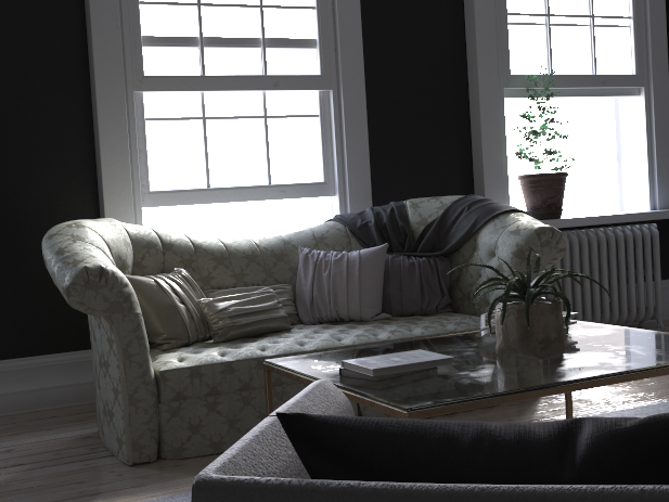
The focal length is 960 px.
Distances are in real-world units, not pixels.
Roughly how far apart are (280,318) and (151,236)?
0.87m

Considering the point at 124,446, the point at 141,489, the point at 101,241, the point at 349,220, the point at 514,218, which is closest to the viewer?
the point at 141,489

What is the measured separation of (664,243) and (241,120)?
12.5 ft

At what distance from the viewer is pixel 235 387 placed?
4.61 m

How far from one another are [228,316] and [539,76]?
11.4 feet

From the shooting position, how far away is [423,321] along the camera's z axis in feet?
17.6

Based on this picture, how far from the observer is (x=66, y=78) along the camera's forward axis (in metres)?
5.84

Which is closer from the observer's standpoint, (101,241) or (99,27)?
(101,241)

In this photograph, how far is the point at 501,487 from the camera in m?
1.18

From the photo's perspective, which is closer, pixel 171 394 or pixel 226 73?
pixel 171 394

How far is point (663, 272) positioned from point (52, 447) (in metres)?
5.25

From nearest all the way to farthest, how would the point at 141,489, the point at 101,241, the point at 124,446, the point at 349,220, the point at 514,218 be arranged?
1. the point at 141,489
2. the point at 124,446
3. the point at 101,241
4. the point at 514,218
5. the point at 349,220

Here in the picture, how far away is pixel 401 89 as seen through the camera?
6.86m

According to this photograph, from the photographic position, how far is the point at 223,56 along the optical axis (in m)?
6.19

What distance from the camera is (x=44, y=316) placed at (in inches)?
229

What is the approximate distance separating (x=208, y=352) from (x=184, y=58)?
2223 mm

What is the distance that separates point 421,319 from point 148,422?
1.78m

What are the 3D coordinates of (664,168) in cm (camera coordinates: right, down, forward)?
(265, -66, 777)

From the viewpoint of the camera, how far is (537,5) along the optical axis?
286 inches

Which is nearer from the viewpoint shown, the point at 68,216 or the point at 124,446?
the point at 124,446

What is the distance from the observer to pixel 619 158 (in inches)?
320

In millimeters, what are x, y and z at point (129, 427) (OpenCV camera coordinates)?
(-934, 805, 4381)

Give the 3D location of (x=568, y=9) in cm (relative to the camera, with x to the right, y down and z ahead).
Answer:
(180, -186, 739)
